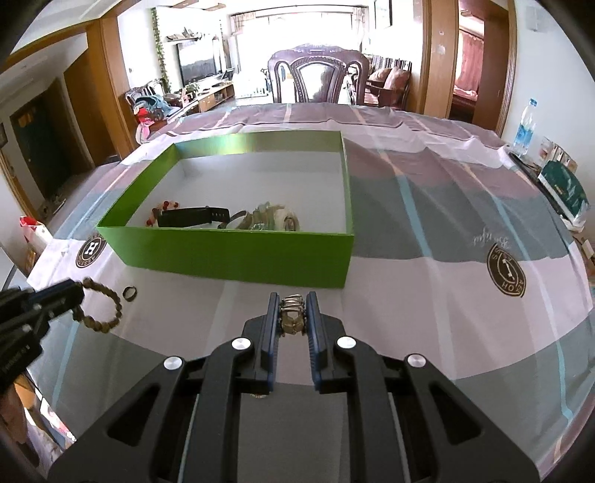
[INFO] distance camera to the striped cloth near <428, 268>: 22 centimeters.
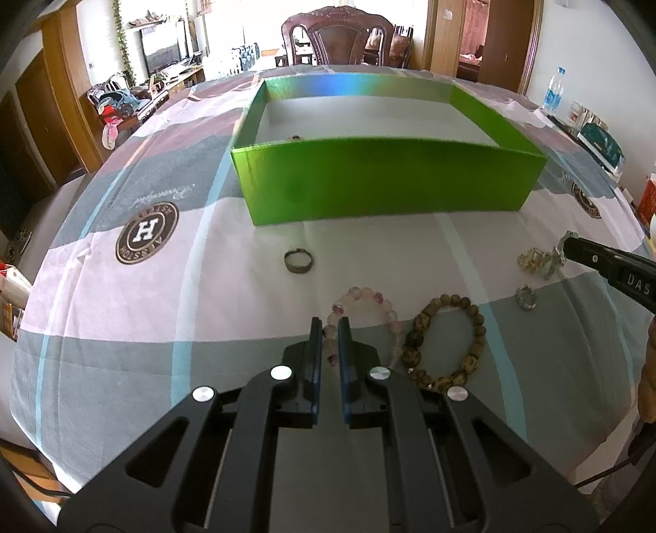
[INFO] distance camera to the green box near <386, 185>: 18 centimeters.
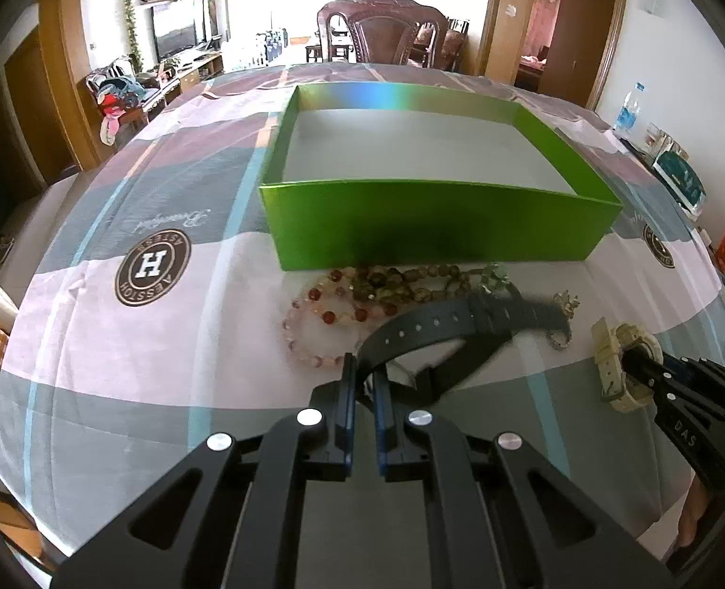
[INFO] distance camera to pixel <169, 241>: 21 centimeters.
